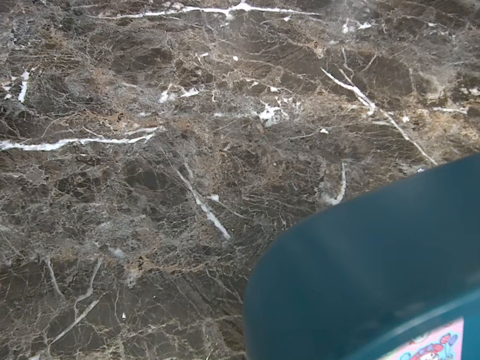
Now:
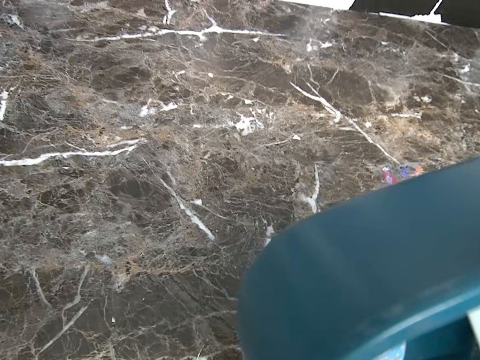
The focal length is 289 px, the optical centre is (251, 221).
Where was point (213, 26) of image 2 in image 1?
[241, 3]
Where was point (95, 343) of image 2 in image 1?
[106, 338]
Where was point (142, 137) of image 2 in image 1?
[161, 125]
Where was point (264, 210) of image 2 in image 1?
[284, 210]
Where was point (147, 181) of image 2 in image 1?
[164, 173]
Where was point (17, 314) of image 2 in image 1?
[32, 303]
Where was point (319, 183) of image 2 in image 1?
[346, 183]
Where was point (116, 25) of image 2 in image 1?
[139, 1]
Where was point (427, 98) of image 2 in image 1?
[476, 90]
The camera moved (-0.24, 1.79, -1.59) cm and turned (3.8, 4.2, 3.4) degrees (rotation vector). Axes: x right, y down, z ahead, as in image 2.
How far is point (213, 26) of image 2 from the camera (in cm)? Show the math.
In image 1: (241, 3)
Lens distortion: small, but non-square pixels can throw off triangulation
Depth by eye ≈ 40.3 cm
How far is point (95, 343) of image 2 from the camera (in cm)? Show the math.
In image 1: (106, 338)
Lens distortion: small, but non-square pixels can throw off triangulation
Depth by eye ≈ 23.2 cm
